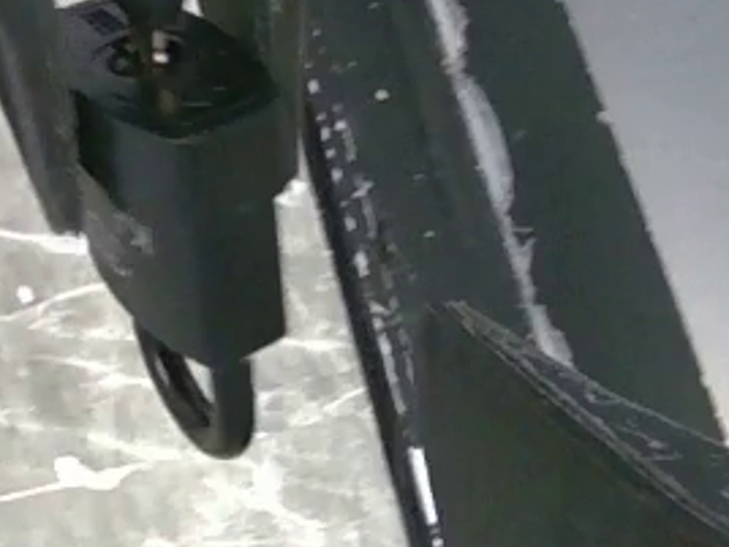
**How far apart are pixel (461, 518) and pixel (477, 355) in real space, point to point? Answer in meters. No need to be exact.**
I get 0.02 m.

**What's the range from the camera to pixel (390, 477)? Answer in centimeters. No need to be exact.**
Maybe 49 cm.

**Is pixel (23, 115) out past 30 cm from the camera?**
No.

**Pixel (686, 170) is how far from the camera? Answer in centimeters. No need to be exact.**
That's 51 cm.

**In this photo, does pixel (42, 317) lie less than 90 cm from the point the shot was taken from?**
Yes.

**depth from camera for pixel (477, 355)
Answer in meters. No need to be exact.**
0.13 m or so.

